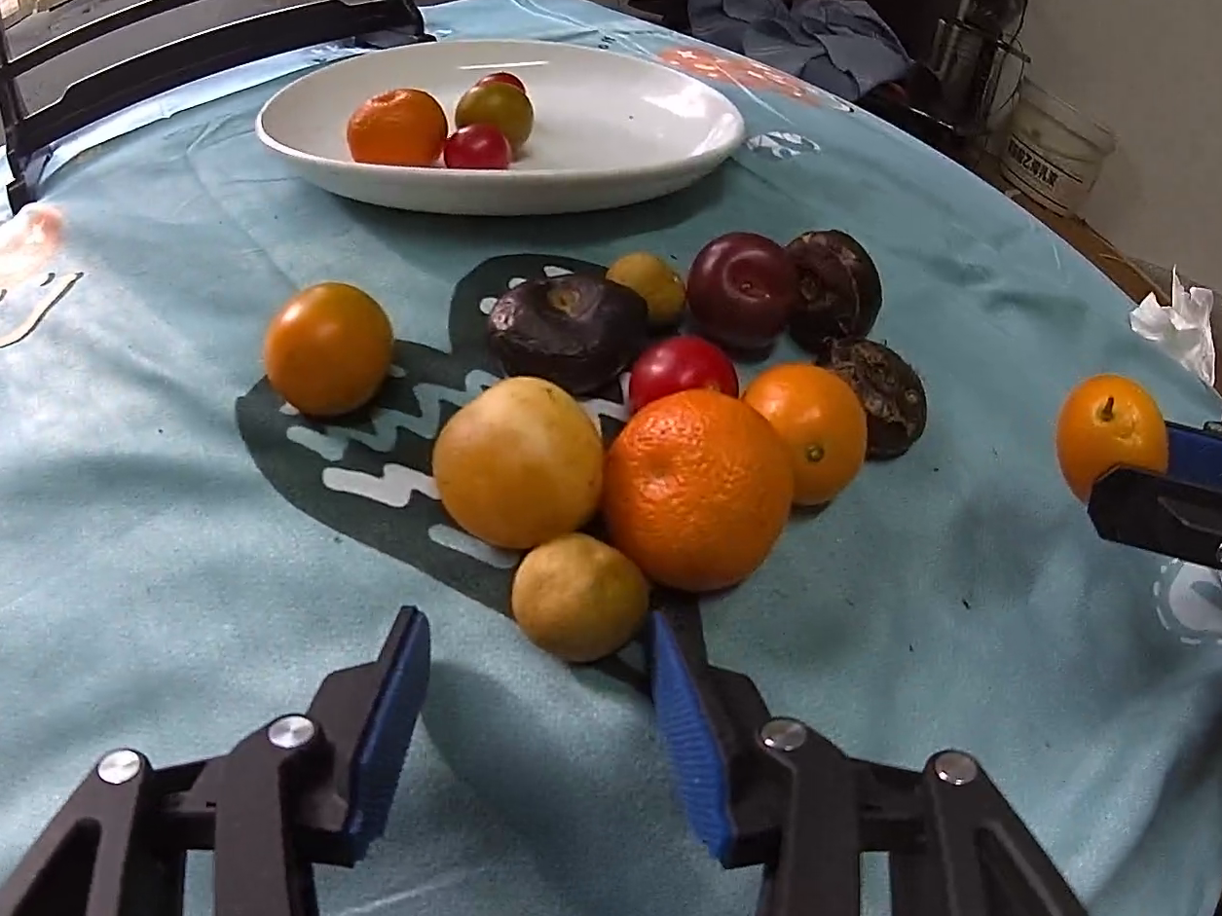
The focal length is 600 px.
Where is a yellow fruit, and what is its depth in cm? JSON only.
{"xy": [581, 598], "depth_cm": 11.5}
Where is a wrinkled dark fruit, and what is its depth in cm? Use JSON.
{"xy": [889, 386], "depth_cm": 16.3}
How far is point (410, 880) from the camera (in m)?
0.096
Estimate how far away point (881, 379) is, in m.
0.165
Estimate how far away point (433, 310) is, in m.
0.197
